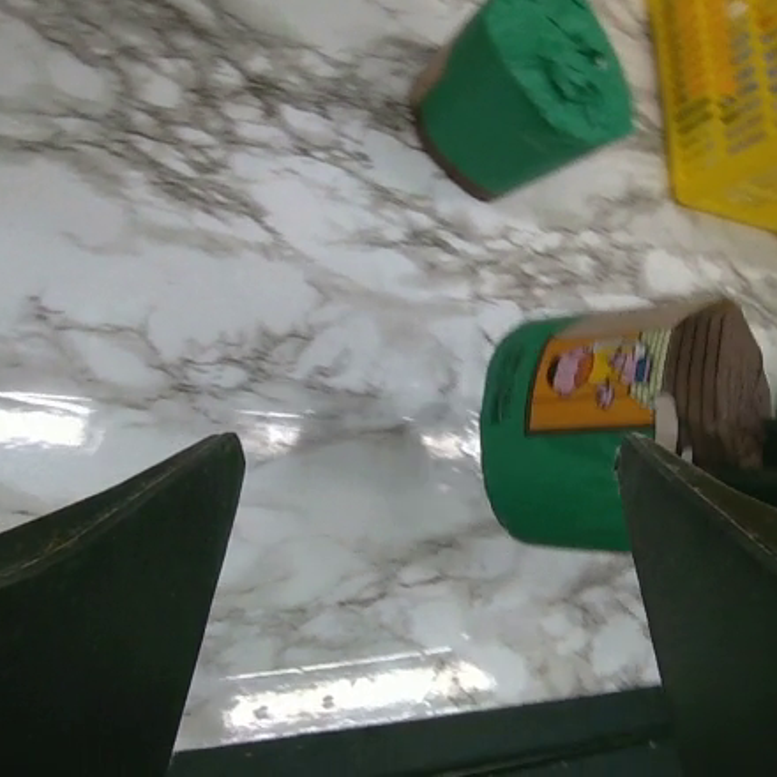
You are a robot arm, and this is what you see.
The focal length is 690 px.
> Is the green roll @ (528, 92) too wide to go between the gripper's fingers at their full opening of 10 inches?
no
> left or right: which way must the green roll shift to be centred horizontally in the frame?
left
